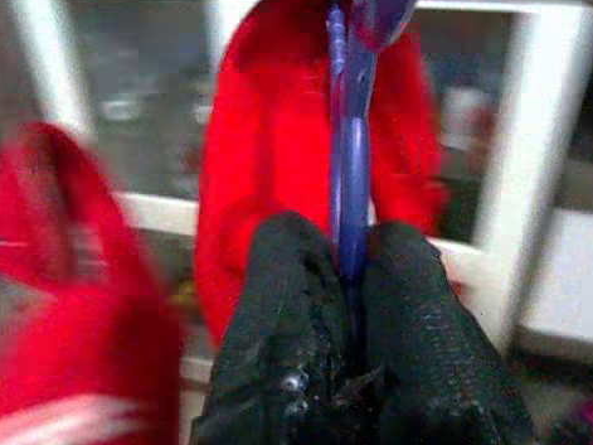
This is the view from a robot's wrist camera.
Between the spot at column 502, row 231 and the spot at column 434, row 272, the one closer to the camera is the spot at column 434, row 272.
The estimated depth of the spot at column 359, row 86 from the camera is 8.1 centimetres.
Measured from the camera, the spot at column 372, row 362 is 6.6 centimetres away.
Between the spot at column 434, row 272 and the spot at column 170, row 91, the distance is 79.4 centimetres.
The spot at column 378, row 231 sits 8.7 centimetres from the camera.
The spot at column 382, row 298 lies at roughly 7.2 centimetres from the camera.
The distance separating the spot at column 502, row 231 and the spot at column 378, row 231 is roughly 63.5 centimetres.
